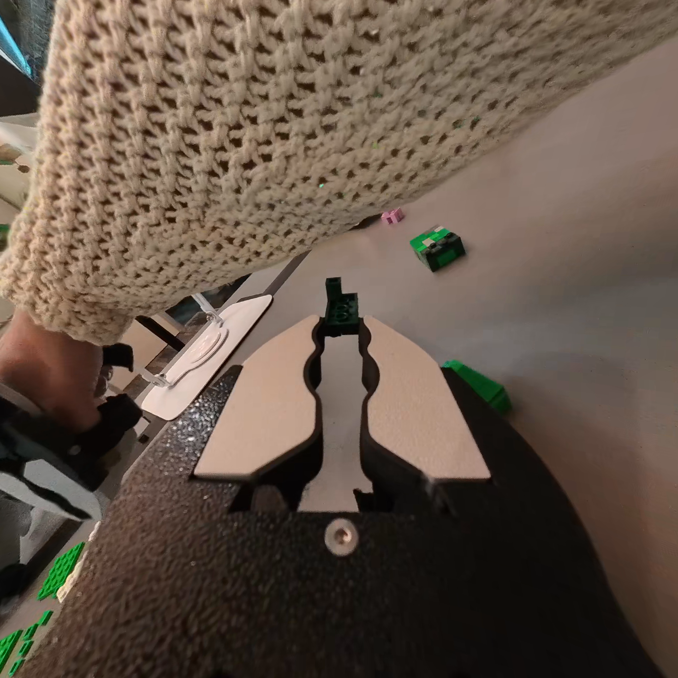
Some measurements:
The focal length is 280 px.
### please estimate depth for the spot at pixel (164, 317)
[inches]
The depth is 136.2 inches.

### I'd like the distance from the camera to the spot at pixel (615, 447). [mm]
Close to 111 millimeters.

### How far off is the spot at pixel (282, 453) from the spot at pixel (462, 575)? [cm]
About 4.1 centimeters apart.

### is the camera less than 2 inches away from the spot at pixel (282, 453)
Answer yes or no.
No

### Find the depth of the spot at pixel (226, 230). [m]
0.133 meters, roughly.

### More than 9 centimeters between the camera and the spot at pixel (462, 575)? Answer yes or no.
No

